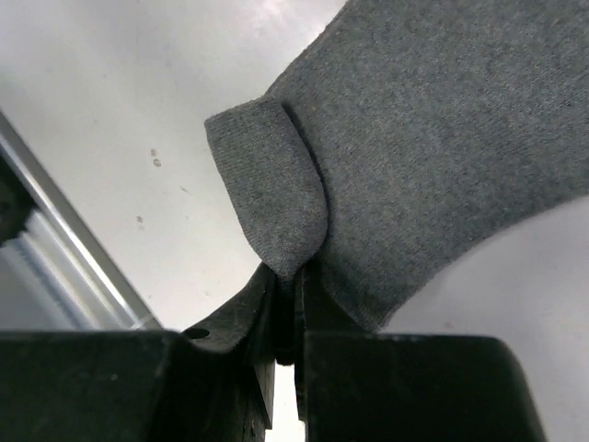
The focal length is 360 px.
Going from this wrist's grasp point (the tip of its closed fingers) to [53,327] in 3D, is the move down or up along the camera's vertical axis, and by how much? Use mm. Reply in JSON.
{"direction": "down", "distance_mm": 67}

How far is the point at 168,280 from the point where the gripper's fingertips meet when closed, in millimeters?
92

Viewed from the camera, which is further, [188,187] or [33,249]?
[33,249]

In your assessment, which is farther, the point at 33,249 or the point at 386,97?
the point at 33,249

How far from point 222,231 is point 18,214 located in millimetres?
166

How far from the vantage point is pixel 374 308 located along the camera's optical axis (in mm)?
133

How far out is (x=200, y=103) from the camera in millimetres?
154

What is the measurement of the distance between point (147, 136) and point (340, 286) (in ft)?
0.39

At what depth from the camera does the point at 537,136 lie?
9.8cm

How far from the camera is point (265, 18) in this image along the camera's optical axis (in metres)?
0.13

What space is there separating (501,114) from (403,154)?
2.9 centimetres

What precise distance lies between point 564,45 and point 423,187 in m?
0.05

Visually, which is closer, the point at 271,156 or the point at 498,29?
the point at 498,29

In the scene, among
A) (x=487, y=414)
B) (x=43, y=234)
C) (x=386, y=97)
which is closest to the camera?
(x=487, y=414)

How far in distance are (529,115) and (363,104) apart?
0.05m

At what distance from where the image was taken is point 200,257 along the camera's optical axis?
18.8cm

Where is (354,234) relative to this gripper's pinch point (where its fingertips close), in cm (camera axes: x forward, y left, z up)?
(-2.2, -2.4, 1.3)

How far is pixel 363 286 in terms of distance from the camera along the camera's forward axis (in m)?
0.13

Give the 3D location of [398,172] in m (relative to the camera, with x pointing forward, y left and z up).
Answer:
(0.117, -0.031, 0.015)

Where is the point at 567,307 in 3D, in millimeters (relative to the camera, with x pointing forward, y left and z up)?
(118, -87, -29)

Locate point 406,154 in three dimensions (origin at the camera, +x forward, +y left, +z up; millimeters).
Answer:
(114, -33, 21)

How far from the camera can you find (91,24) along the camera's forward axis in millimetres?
166

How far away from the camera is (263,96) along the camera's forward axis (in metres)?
0.13

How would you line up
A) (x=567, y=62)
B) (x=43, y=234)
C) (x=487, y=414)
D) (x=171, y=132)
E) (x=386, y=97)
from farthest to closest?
1. (x=43, y=234)
2. (x=171, y=132)
3. (x=386, y=97)
4. (x=567, y=62)
5. (x=487, y=414)

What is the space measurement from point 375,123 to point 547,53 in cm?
4.7

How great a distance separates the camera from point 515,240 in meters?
0.12

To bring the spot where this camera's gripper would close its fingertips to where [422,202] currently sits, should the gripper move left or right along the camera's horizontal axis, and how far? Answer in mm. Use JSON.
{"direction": "right", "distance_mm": 44}
